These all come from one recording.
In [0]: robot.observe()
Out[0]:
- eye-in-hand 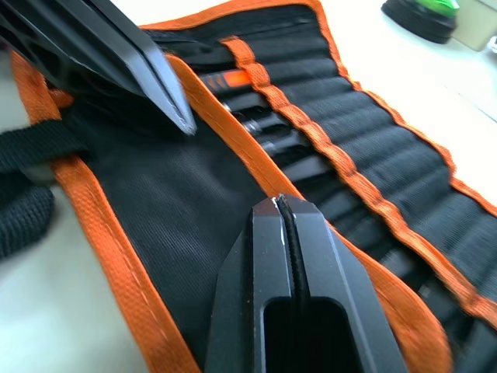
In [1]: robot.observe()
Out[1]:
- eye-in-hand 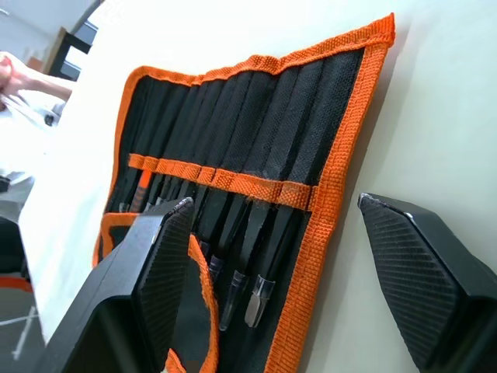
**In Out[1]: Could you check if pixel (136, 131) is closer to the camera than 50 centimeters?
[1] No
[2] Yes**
[2]

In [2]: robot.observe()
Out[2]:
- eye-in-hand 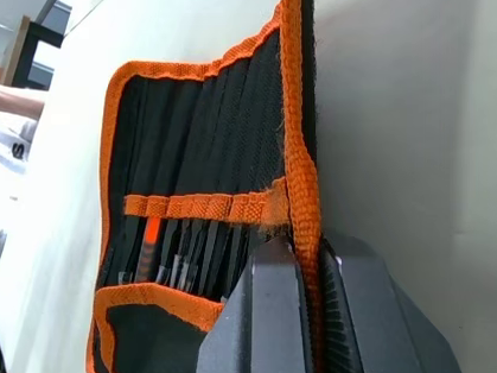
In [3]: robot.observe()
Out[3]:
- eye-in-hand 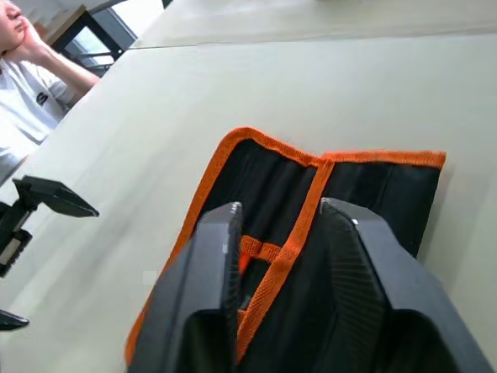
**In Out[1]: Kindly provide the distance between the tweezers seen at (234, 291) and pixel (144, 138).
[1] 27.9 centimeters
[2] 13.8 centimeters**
[2]

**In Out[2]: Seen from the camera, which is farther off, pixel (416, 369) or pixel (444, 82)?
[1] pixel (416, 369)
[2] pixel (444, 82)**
[2]

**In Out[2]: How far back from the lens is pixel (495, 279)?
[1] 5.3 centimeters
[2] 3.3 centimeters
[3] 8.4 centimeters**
[3]

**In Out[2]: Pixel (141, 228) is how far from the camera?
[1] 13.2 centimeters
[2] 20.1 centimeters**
[2]

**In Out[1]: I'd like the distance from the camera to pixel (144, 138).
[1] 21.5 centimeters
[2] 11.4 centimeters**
[1]

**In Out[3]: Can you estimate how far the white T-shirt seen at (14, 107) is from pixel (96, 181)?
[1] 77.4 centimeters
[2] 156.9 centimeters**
[1]

